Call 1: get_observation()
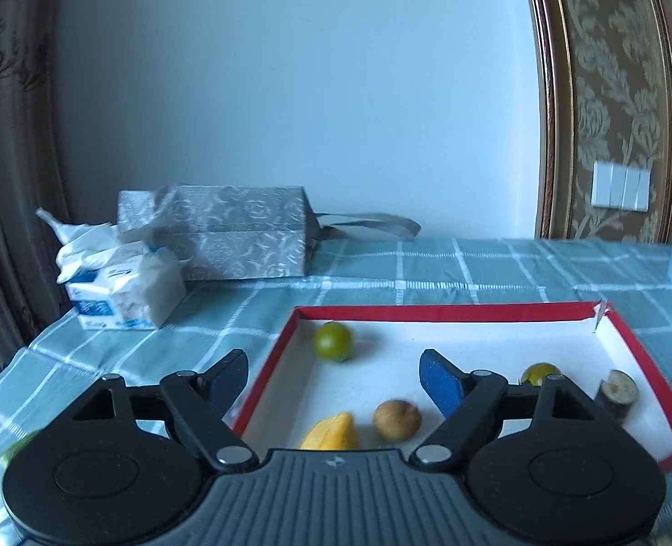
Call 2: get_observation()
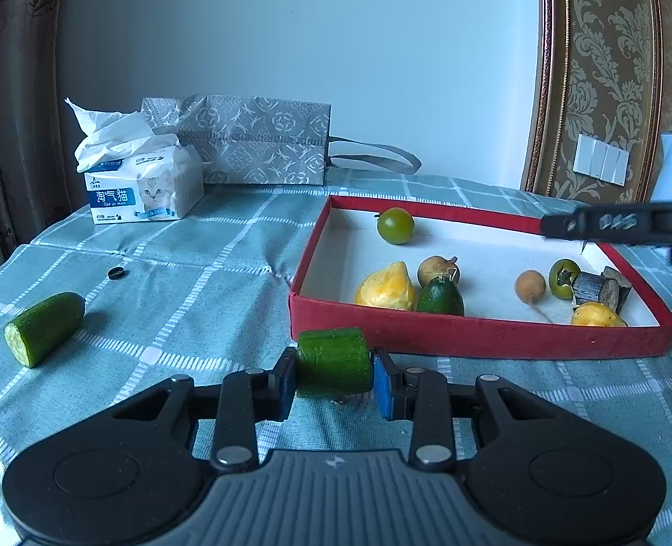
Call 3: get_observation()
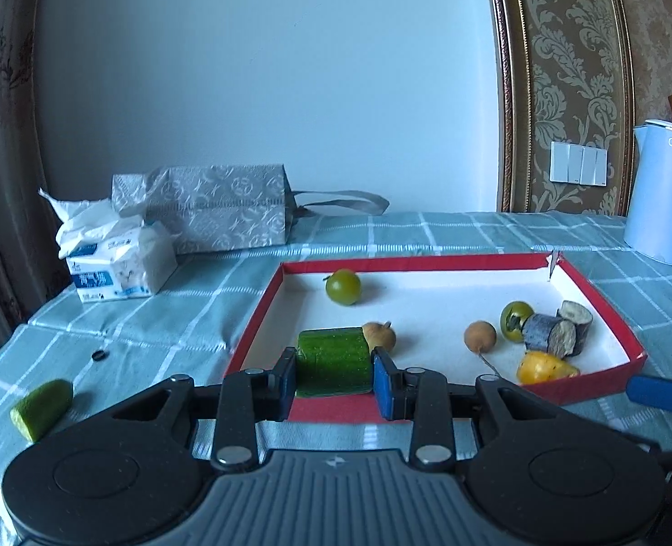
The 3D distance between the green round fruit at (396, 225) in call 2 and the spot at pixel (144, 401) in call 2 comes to 0.268 meters.
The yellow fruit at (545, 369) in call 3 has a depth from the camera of 0.191 meters.
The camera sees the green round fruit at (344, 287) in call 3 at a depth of 0.326 meters.
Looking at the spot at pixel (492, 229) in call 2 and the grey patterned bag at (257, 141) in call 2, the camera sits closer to the spot at pixel (492, 229) in call 2.
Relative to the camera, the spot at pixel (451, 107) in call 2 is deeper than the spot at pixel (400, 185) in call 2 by 0.151 meters.
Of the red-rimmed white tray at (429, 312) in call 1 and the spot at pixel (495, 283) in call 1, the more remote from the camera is the spot at pixel (495, 283) in call 1.
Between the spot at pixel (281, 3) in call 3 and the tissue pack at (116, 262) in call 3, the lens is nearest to the tissue pack at (116, 262) in call 3.
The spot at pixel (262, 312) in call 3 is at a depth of 0.296 meters.
